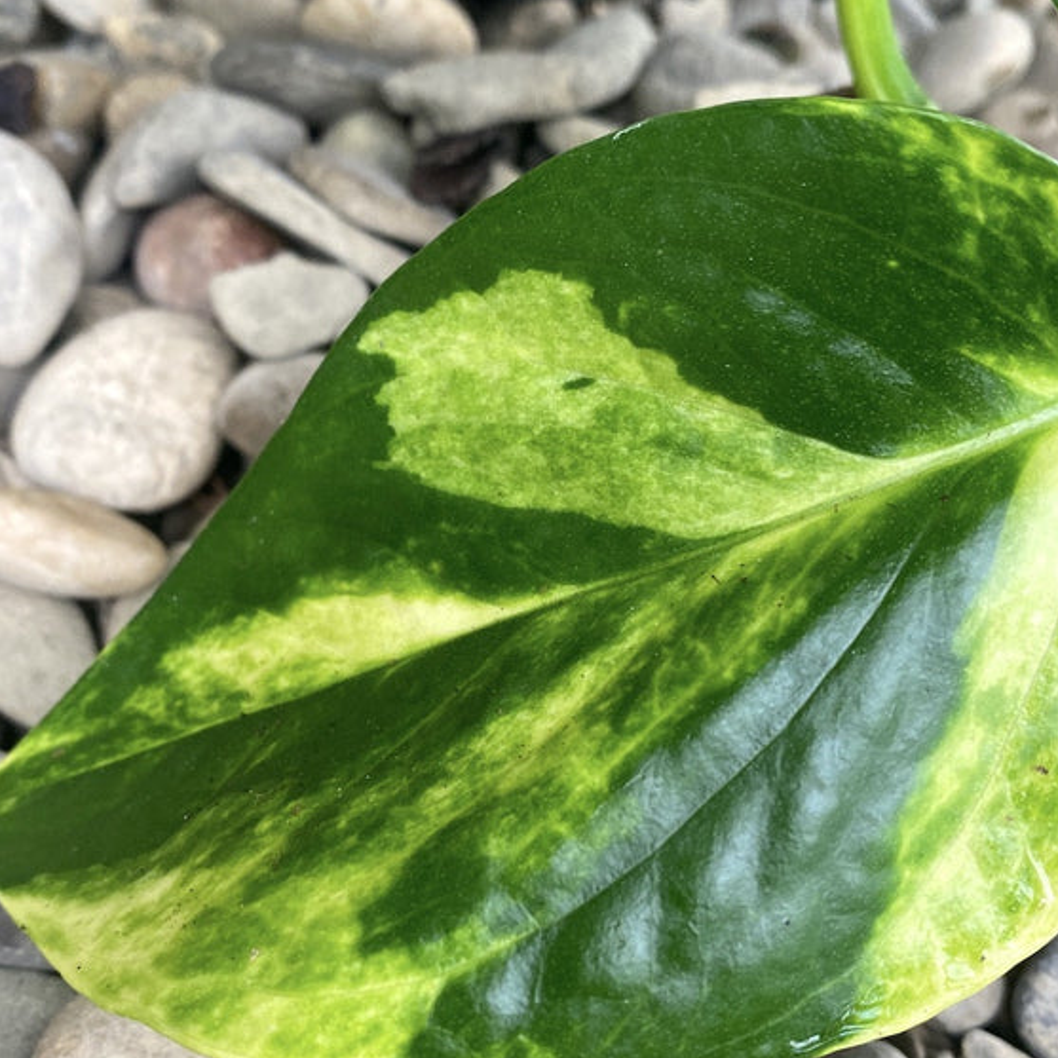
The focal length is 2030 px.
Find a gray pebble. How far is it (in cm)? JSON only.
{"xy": [527, 78], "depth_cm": 35.8}
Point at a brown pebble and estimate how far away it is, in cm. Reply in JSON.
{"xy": [196, 249], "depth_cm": 34.0}
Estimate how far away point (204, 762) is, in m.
0.24
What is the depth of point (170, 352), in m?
0.32
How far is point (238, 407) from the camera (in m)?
0.31
